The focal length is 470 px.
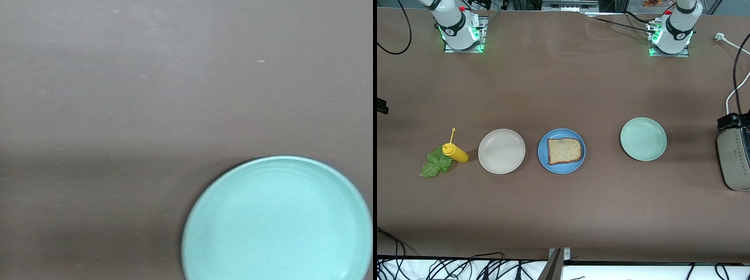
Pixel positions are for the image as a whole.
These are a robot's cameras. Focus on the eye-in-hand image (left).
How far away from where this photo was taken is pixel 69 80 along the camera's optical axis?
0.480 metres

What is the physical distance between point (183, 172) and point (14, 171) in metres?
0.183

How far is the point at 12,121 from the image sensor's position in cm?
47.7

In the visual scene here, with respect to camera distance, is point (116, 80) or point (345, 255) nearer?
point (116, 80)

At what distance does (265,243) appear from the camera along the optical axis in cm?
52.7

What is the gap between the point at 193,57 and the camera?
0.494m

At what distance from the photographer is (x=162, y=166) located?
50.5 centimetres

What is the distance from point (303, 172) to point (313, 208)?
0.145ft

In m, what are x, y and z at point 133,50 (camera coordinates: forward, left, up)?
(0.485, 0.055, 0.091)

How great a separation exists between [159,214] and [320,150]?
7.26 inches

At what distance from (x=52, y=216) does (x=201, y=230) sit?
0.163 meters

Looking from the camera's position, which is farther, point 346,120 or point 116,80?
point 346,120

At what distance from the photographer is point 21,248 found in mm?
496

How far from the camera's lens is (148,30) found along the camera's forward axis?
48.4 cm

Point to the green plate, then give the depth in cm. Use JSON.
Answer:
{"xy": [278, 245], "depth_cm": 53.0}

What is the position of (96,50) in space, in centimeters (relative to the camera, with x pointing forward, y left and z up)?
(48.0, 9.3, 9.2)

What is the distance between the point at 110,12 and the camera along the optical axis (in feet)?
1.564
